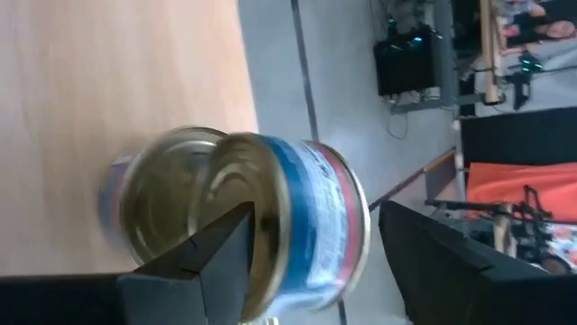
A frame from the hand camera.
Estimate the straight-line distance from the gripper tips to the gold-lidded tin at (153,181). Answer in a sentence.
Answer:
Measured from the fingertips, the gold-lidded tin at (153,181) is 9.0 cm away.
